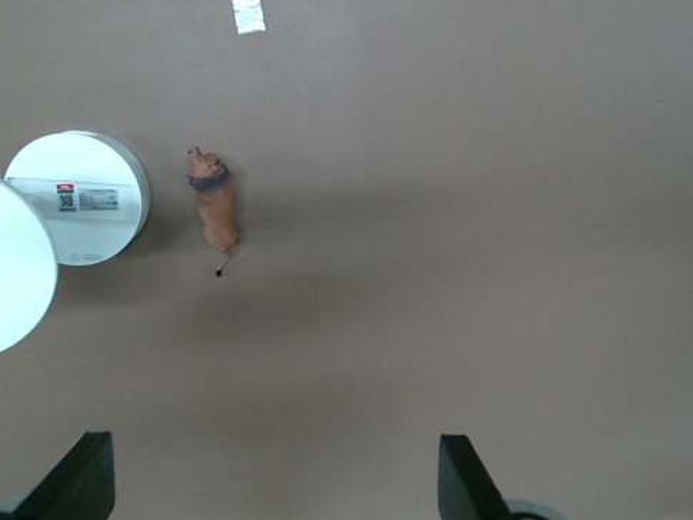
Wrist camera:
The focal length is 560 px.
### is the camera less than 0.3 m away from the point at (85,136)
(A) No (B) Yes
(A)

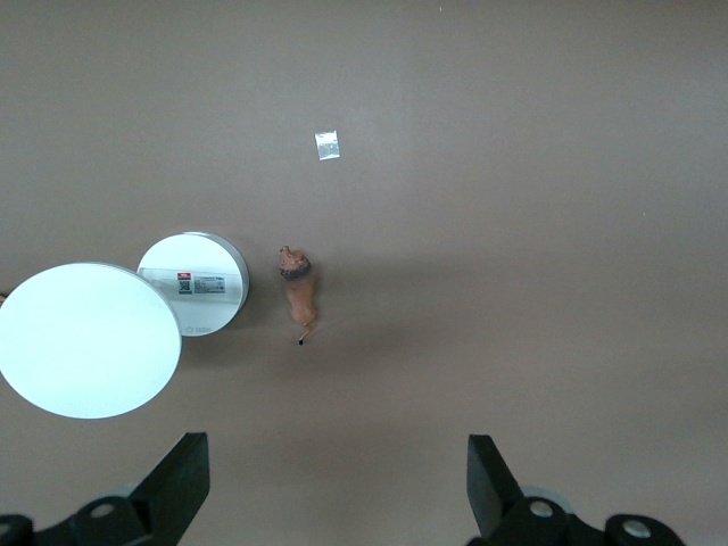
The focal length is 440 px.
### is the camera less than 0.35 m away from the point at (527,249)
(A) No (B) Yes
(A)

